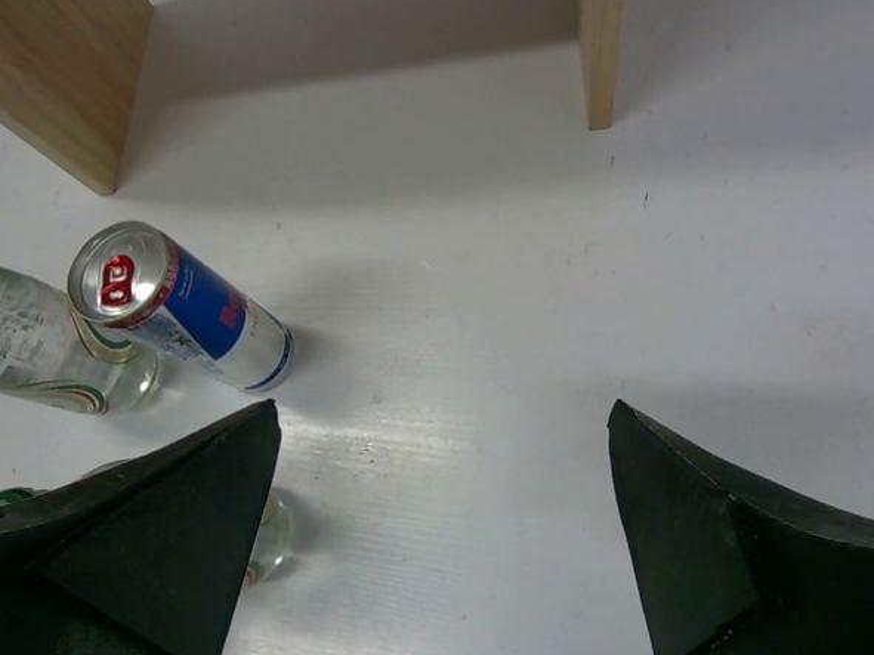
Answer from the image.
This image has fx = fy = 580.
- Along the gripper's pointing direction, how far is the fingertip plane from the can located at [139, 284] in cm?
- ~10.6cm.
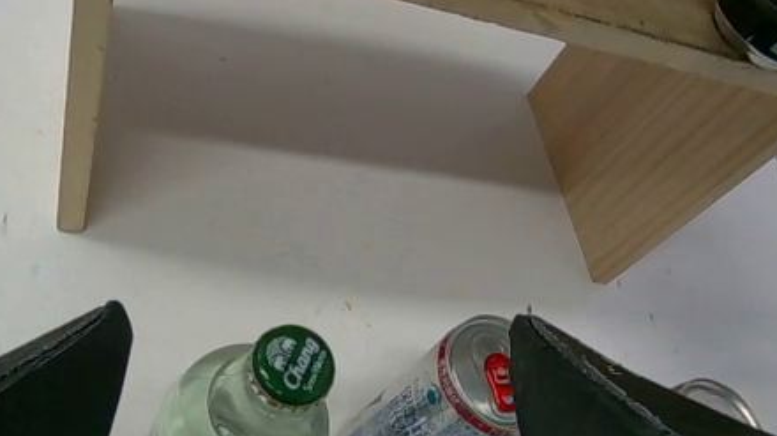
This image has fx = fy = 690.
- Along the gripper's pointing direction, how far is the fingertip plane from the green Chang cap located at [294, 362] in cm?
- ~2.7cm.
